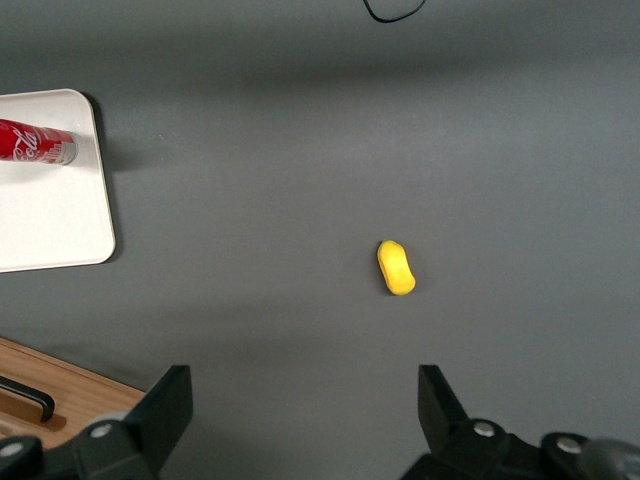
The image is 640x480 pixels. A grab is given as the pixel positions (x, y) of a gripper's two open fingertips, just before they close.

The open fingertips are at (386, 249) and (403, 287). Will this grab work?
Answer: No

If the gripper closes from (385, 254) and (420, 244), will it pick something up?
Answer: No

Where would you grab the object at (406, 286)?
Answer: [[375, 273], [411, 260]]

